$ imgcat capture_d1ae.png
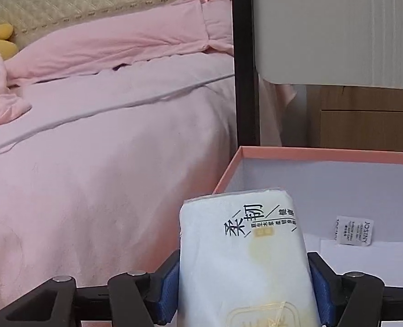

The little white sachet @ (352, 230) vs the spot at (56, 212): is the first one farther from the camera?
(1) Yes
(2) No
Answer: 1
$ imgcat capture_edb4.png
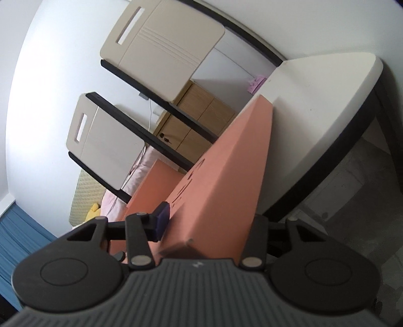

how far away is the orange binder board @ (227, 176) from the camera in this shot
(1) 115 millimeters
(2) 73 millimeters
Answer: 1
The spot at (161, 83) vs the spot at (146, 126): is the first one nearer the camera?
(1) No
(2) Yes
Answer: 2
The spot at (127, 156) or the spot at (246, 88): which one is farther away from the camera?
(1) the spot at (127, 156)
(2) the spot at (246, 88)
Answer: 2
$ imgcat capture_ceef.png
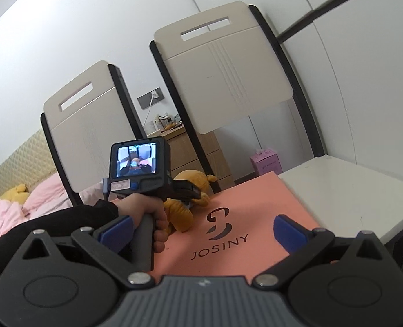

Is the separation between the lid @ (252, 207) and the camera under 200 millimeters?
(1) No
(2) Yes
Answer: 1
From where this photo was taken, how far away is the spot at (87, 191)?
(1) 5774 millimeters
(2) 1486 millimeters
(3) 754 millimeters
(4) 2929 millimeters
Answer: 3
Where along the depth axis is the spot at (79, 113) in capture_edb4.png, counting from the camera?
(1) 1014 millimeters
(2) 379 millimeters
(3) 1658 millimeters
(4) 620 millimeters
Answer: 4
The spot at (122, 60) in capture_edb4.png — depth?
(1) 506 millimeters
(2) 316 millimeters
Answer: 1
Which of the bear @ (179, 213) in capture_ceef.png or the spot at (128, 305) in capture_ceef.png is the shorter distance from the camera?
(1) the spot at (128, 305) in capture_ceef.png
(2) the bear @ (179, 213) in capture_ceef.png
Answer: 1
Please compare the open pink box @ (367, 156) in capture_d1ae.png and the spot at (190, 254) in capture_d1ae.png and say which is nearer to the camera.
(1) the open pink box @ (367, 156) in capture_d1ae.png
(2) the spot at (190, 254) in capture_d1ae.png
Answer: 2
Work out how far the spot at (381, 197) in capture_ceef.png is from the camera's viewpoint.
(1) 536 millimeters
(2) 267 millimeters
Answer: 2
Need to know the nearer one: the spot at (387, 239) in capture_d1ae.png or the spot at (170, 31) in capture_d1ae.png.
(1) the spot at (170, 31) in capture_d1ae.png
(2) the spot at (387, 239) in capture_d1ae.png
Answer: 2
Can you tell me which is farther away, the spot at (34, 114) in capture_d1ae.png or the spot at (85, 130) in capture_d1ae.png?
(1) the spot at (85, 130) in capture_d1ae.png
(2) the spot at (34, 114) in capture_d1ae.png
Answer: 2
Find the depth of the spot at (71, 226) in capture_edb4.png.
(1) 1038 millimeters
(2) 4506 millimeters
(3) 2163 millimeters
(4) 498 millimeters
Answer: 3
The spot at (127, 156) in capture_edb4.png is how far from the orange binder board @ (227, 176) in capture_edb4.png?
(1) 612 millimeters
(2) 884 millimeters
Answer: 1
